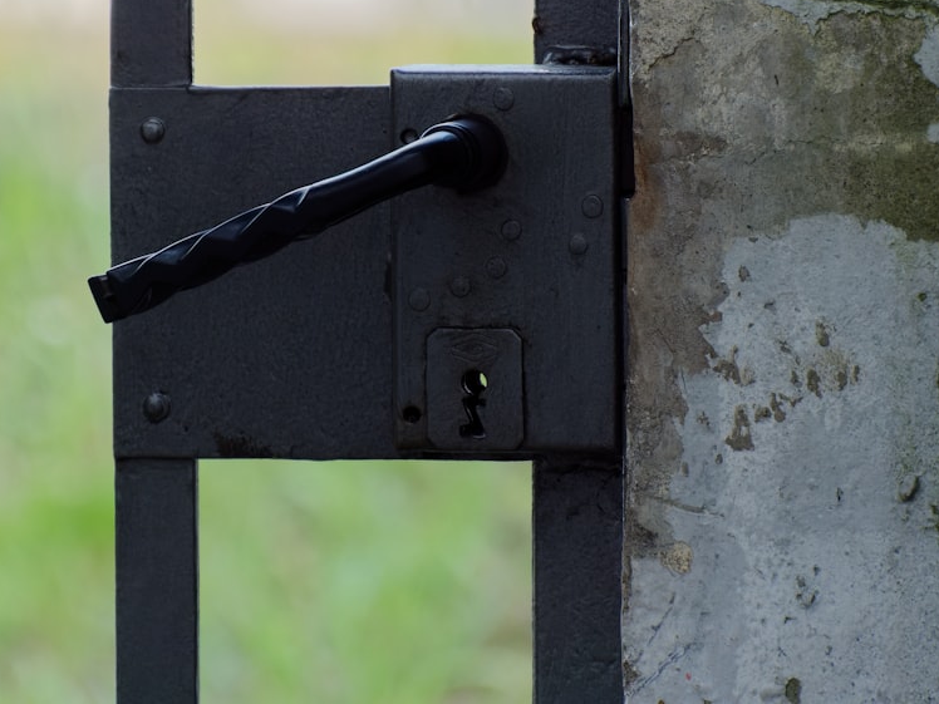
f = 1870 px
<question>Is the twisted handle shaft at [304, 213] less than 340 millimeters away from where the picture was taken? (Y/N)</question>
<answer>N</answer>
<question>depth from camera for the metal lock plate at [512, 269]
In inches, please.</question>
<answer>25.0 inches</answer>
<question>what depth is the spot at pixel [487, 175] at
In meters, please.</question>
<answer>0.630 meters</answer>
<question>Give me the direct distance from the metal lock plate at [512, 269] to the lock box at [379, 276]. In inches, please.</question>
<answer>2.0 inches</answer>
